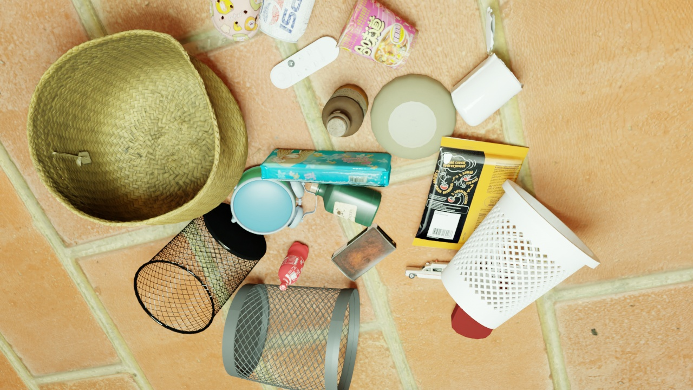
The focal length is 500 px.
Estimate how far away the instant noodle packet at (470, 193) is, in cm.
90.5
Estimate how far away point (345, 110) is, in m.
0.78
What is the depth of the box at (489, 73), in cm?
79.4
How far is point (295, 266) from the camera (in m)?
0.95
